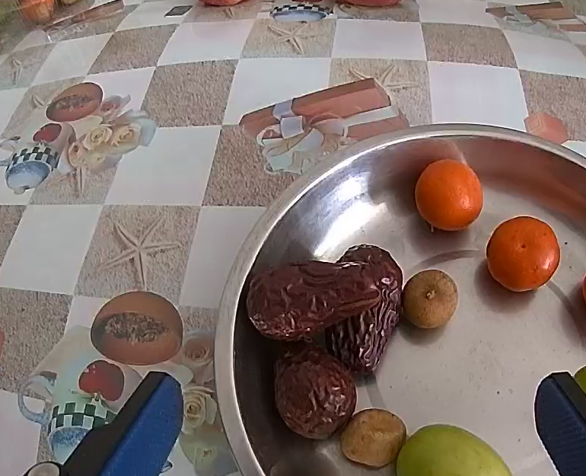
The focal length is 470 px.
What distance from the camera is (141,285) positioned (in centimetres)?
23.1

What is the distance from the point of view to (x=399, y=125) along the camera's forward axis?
10.35 inches

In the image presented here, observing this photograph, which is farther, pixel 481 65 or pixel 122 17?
pixel 122 17

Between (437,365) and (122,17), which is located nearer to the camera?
(437,365)

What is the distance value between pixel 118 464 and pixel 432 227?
0.190 meters

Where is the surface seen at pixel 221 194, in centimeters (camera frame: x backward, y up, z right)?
(-25.6, 2.4, -4.0)

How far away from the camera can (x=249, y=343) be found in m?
0.184

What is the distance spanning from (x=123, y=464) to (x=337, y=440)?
12.0cm

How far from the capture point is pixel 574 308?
19.7 centimetres

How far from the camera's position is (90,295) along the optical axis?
23.1 centimetres

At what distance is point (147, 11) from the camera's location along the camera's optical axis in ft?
1.222

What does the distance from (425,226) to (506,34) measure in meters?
0.188

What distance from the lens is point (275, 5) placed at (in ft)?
1.153

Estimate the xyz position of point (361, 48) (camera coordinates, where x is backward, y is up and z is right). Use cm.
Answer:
(-30.0, 13.0, 4.4)

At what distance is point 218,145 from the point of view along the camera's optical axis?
27.4cm

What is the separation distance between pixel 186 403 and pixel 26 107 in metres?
0.275

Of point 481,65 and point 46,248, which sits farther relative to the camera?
point 481,65
